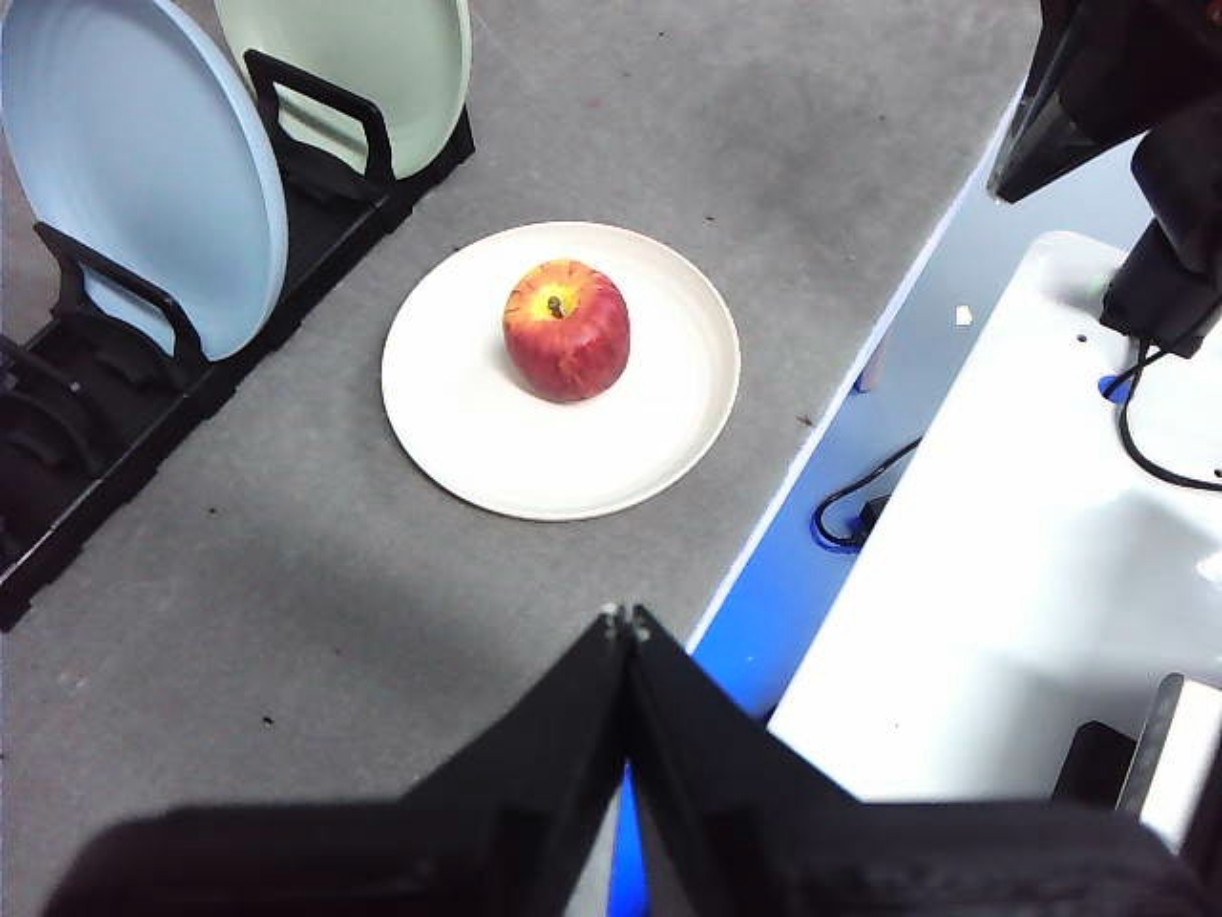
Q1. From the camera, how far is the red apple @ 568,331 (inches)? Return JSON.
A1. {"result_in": 17.9}

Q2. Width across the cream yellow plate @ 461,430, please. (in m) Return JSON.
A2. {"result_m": 0.207}

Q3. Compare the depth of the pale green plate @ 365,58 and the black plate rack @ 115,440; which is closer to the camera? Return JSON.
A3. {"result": "black plate rack"}

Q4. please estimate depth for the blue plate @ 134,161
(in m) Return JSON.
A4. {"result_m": 0.474}

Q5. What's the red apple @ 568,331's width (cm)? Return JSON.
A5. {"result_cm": 6.9}

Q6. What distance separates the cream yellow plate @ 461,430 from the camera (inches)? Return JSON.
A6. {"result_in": 19.4}

